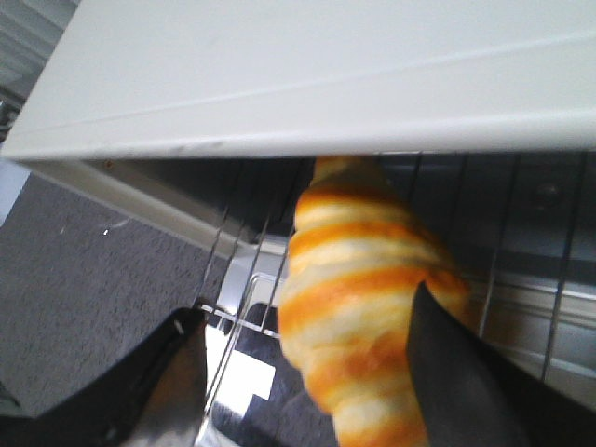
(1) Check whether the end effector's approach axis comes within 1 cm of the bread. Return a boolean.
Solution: false
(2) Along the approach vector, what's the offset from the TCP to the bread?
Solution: The approach-axis offset between the TCP and the bread is 5.2 cm.
